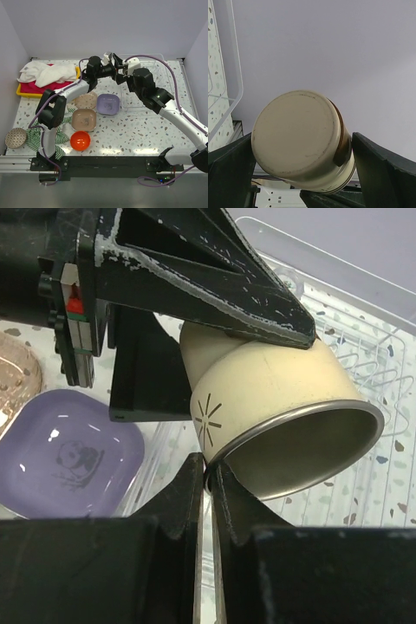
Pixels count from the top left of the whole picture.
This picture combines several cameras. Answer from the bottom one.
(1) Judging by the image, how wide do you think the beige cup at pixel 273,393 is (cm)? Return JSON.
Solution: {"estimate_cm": 8.0}
